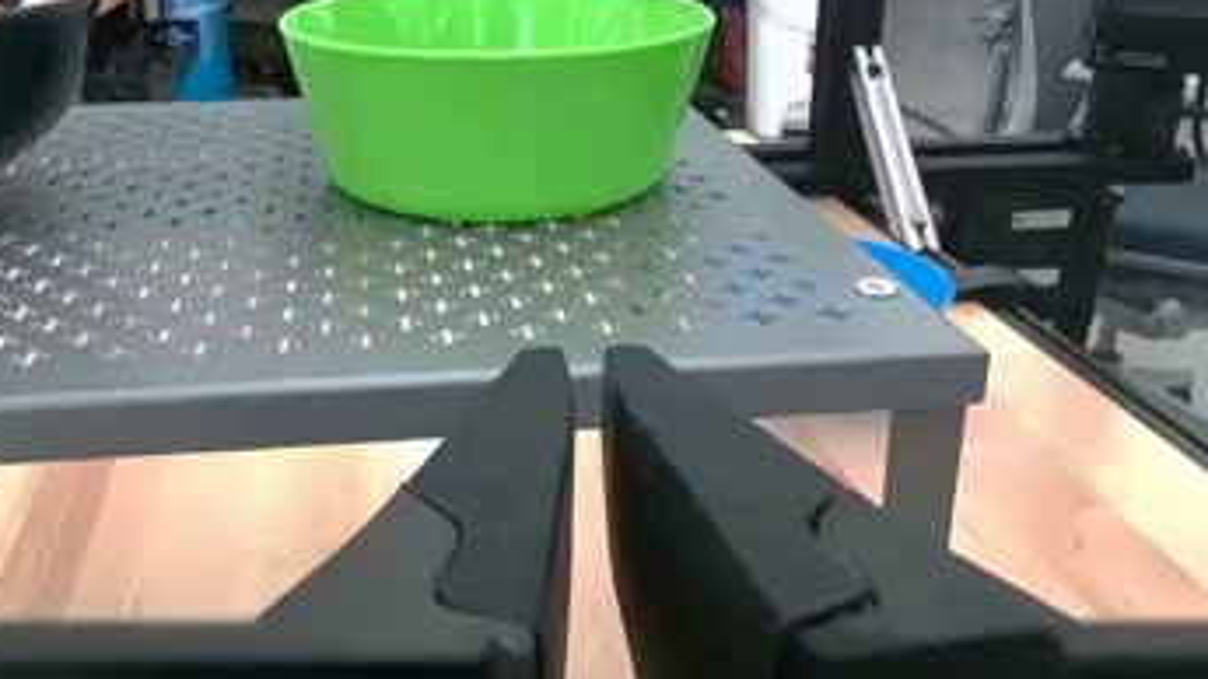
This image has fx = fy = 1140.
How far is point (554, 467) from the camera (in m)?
0.079
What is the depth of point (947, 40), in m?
3.848
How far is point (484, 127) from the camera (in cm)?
27.0
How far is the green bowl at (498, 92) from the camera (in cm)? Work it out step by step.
Real size ≈ 9.5 cm
Opposite edges: (309, 101), (684, 101)
Apparent size = 684 − 309 = 375 px
Distance = focal length × real size / apparent size = 1140 × 9.5 / 375 = 28.9 cm
